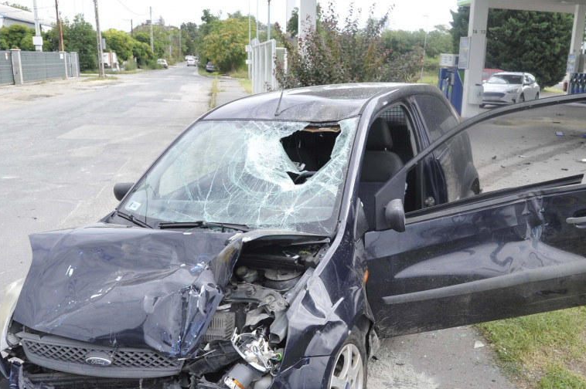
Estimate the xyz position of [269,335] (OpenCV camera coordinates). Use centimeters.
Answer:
(-11, 65, 271)

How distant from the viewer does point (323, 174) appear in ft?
12.2

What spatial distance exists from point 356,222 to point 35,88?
31.7 metres

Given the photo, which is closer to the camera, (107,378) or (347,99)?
(107,378)

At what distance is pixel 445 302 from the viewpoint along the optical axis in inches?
139

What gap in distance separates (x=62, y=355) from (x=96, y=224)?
3.87 feet

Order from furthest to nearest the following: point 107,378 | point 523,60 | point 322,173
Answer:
point 523,60 > point 322,173 > point 107,378

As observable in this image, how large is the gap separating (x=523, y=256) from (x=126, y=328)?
244 cm

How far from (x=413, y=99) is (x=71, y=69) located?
4496 cm

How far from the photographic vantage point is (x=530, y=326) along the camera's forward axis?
437 centimetres

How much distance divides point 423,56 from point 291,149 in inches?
358

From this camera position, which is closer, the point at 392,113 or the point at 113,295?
the point at 113,295

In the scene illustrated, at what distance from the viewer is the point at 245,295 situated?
293cm

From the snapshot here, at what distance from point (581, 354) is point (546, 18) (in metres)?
40.2

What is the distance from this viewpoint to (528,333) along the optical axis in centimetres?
427

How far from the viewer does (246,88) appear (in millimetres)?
31378

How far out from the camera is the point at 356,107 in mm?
3966

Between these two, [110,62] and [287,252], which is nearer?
[287,252]

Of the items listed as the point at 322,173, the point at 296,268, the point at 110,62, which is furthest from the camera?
the point at 110,62

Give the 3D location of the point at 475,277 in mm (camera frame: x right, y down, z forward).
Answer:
(1132, 514, 3575)

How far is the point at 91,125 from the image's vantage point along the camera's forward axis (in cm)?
1643

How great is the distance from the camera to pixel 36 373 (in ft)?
9.22

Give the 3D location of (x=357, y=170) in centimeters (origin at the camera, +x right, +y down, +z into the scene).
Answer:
(40, -15, 359)
